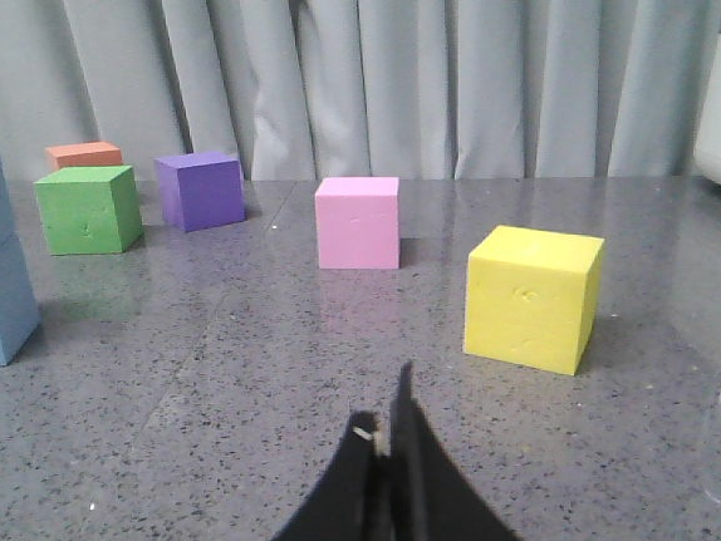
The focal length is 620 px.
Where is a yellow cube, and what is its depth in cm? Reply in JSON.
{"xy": [533, 279], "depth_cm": 32.0}
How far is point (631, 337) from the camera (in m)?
0.371
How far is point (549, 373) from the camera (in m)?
0.331
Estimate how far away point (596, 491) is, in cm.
24.7
